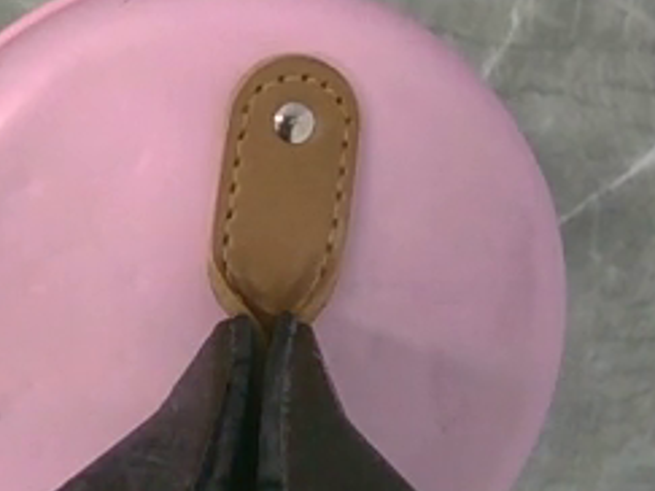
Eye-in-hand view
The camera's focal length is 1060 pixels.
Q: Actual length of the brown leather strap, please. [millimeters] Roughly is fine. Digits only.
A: 38
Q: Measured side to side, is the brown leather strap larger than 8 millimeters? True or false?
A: True
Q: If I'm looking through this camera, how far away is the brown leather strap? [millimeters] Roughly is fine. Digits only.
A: 149
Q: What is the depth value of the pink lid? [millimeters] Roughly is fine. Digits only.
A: 146
